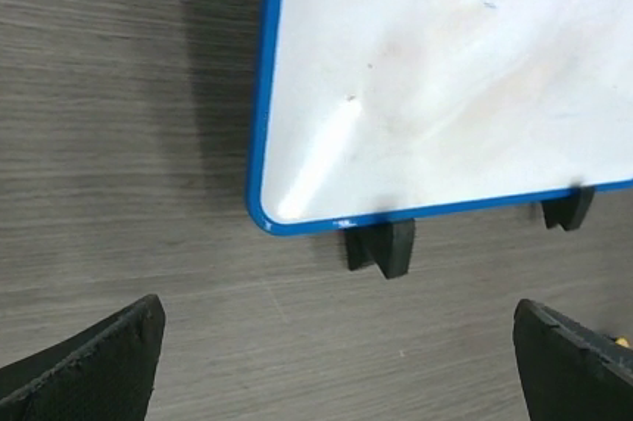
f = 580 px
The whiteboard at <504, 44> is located 18.1 cm from the end effector's fingertips.
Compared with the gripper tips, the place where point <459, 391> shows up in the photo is lower.
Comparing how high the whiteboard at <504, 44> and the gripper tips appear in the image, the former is higher.
